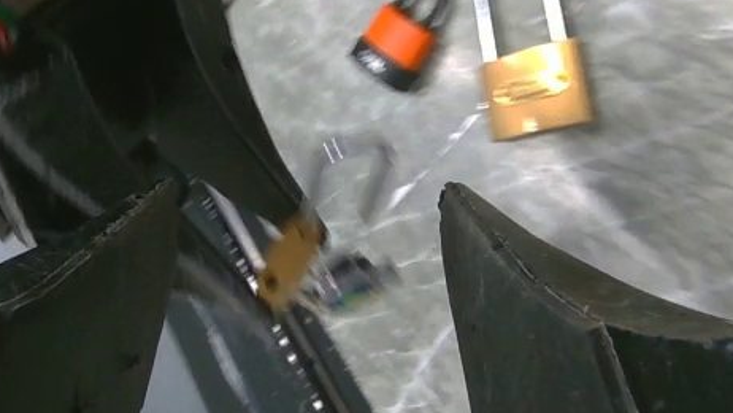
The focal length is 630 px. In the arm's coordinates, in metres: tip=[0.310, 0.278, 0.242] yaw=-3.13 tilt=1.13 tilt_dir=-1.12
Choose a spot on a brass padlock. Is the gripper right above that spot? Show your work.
Brass padlock: pixel (535, 84)
Going straight down, the gripper lands at: (619, 181)
Error right in the image ≈ -0.036 m
Error up in the image ≈ 0.050 m
Image right, in the arm's axes = (cos(yaw), sin(yaw)) = (cos(-3.13), sin(-3.13)) = (-1.000, -0.012)
Image up, in the arm's axes = (-sin(yaw), cos(yaw)) = (0.012, -1.000)
Move = error right × image right + error up × image up = -0.036 × (-1.000, -0.012) + 0.050 × (0.012, -1.000) = (0.037, -0.050) m
Target = tip + move = (0.310, 0.278) + (0.037, -0.050) = (0.347, 0.228) m
Distance to move = √(0.037² + (-0.050)²) = 0.062 m
Lined up (within 0.02 m)? 0.062 ≥ 0.02, so no
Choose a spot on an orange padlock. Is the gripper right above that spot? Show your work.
Orange padlock: pixel (394, 48)
Going straight down, the gripper lands at: (619, 181)
Error right in the image ≈ -0.124 m
Error up in the image ≈ 0.080 m
Image right, in the arm's axes = (cos(yaw), sin(yaw)) = (cos(-3.13), sin(-3.13)) = (-1.000, -0.012)
Image up, in the arm's axes = (-sin(yaw), cos(yaw)) = (0.012, -1.000)
Move = error right × image right + error up × image up = -0.124 × (-1.000, -0.012) + 0.080 × (0.012, -1.000) = (0.125, -0.079) m
Target = tip + move = (0.310, 0.278) + (0.125, -0.079) = (0.435, 0.199) m
Distance to move = √(0.125² + (-0.079)²) = 0.148 m
Lined up (within 0.02 m)? 0.148 ≥ 0.02, so no
